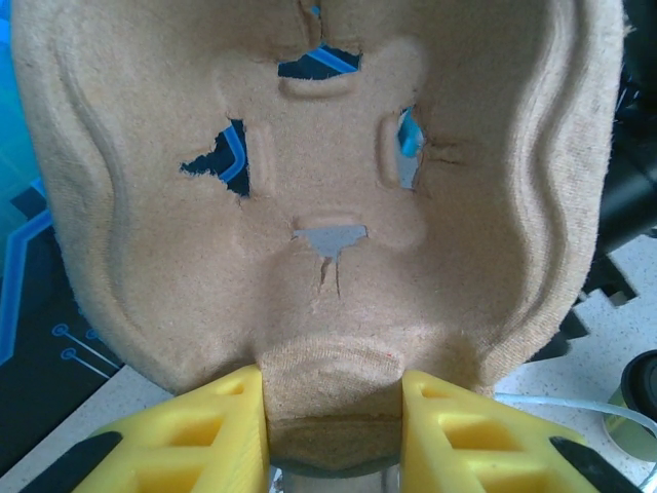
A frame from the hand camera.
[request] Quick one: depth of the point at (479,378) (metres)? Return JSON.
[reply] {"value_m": 0.086}
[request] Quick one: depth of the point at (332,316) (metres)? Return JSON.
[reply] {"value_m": 0.091}
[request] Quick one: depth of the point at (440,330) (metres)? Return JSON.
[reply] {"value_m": 0.089}
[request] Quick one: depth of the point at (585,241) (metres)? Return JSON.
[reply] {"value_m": 0.077}
